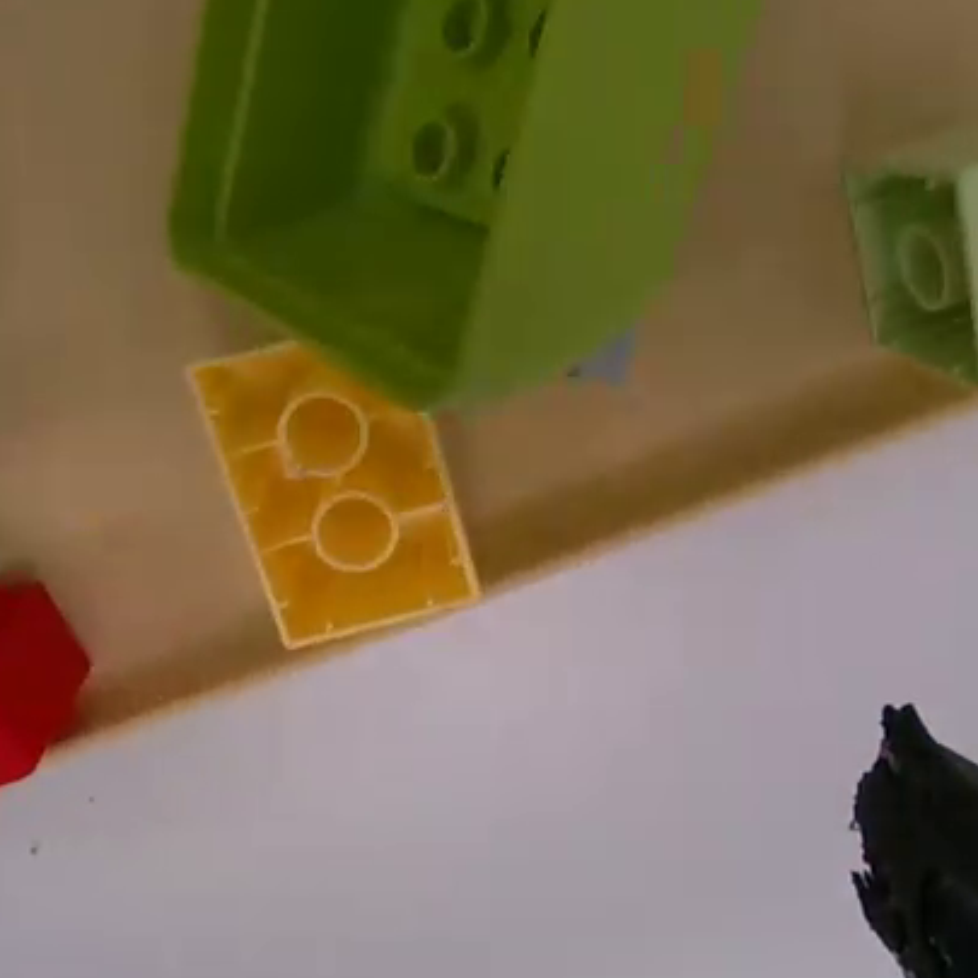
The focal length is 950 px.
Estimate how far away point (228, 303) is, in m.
0.156
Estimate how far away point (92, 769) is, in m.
0.189
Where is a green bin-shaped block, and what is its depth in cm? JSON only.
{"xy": [616, 146], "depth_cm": 9.6}
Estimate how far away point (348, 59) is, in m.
0.138
